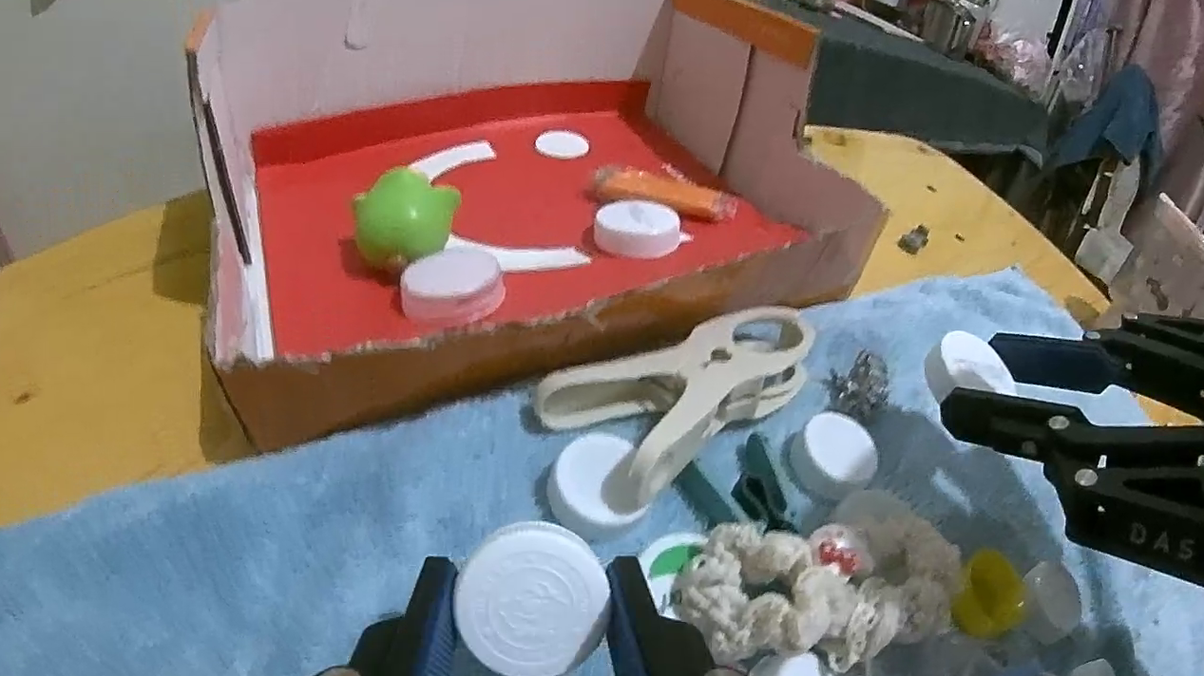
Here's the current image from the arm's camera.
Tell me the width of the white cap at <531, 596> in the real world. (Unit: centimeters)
3.1 centimeters
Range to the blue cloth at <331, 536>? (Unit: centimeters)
16.2 centimeters
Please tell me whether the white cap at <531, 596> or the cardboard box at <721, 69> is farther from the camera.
the cardboard box
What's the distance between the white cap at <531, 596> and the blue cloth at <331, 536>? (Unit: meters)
0.080 meters
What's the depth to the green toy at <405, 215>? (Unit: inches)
8.5 inches
